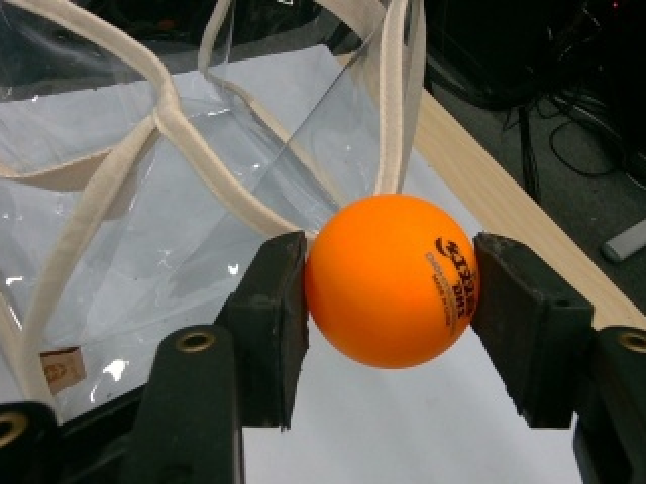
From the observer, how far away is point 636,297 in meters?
1.180

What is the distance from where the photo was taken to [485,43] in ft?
4.875

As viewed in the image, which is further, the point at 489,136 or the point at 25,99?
the point at 489,136

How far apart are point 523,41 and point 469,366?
1.436 metres

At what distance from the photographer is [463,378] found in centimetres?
30.7

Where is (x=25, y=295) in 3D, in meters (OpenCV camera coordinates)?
(-0.191, 0.034, 0.295)

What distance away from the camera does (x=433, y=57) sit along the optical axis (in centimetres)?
163.1

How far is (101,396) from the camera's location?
27.1 cm

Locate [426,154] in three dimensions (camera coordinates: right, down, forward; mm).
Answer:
(112, -94, 461)

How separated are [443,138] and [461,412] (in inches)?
11.88

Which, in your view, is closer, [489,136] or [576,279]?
[576,279]

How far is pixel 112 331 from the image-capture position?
29.2cm

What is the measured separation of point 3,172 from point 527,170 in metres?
1.473

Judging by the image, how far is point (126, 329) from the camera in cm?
29.5

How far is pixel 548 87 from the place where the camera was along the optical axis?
5.252 feet

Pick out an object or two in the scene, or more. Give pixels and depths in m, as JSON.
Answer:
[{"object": "orange ball", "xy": [392, 279], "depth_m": 0.072}]

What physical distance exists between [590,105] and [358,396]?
1.821 m

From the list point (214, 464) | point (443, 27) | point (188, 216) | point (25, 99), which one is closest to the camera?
point (214, 464)
